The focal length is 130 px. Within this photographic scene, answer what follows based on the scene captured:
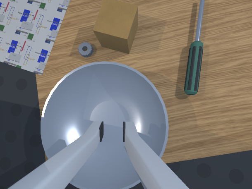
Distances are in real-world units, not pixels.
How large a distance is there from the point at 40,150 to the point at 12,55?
17.2cm

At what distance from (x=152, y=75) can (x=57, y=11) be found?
20.0 cm

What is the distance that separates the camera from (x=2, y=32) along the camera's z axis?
23.9cm

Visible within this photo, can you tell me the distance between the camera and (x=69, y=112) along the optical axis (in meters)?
0.198

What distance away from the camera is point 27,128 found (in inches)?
8.60

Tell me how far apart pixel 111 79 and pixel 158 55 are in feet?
0.278

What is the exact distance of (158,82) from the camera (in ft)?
0.688

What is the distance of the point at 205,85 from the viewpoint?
0.204m

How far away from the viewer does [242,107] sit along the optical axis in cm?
19.7

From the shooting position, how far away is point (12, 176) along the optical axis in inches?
8.36

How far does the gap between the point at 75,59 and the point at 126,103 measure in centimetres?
11.4

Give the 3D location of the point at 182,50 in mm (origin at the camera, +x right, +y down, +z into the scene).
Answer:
(90, -70, 212)

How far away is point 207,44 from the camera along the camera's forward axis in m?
0.210

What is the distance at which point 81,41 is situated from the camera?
0.226m

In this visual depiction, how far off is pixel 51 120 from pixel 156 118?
0.462ft

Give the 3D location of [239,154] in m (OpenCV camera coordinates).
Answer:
(0.163, 0.087, 0.191)

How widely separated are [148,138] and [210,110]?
0.103 meters

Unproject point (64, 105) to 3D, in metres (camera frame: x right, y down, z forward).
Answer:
(-0.089, 0.016, 0.192)
